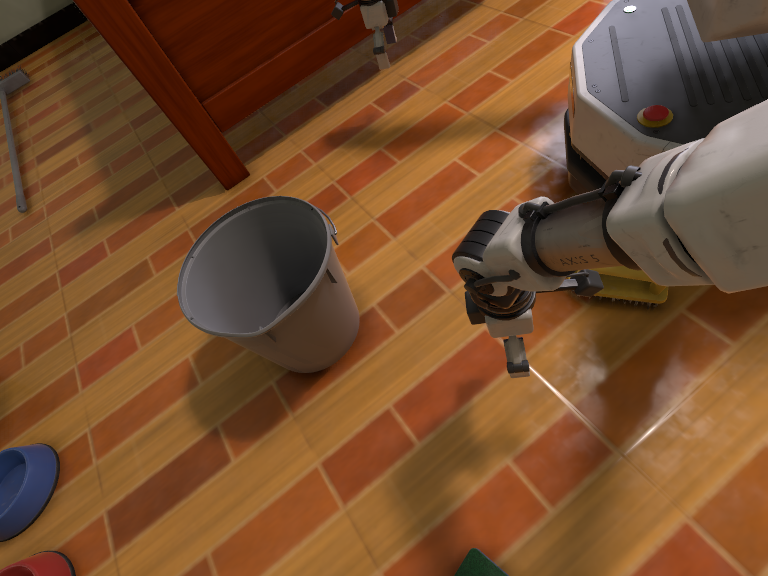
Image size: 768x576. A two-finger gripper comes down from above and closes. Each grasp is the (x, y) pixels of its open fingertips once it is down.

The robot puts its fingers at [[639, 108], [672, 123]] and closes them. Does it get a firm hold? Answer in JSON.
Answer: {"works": true}

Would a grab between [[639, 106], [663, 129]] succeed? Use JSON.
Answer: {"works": true}

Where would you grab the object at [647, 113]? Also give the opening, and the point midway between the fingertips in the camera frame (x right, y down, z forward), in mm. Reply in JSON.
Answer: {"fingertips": [[634, 115], [676, 117]], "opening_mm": 56, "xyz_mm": [411, -259, 635]}

